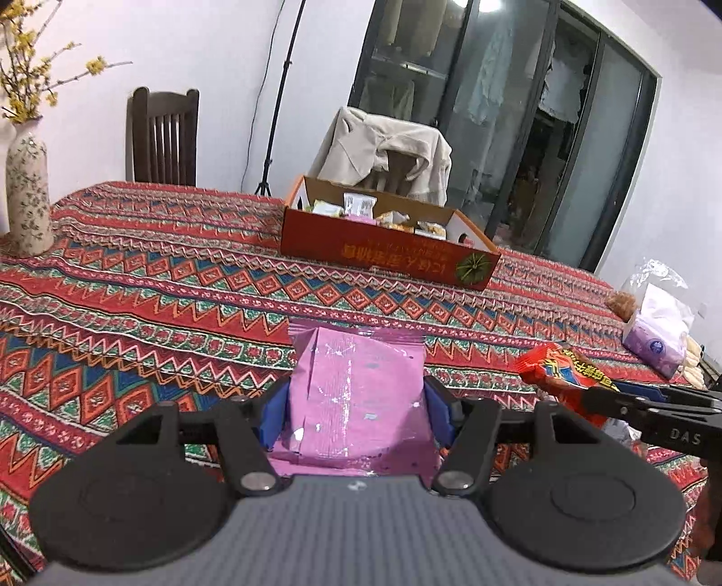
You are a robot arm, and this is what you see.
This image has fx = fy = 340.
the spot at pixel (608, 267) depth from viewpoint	2.30 meters
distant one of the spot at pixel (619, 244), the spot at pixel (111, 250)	The spot at pixel (619, 244)
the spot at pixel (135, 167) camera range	0.68 meters
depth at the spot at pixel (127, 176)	0.69 meters
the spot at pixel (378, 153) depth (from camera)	1.23 meters
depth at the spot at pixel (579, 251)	2.37 meters
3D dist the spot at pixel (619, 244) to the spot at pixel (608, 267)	0.23 meters
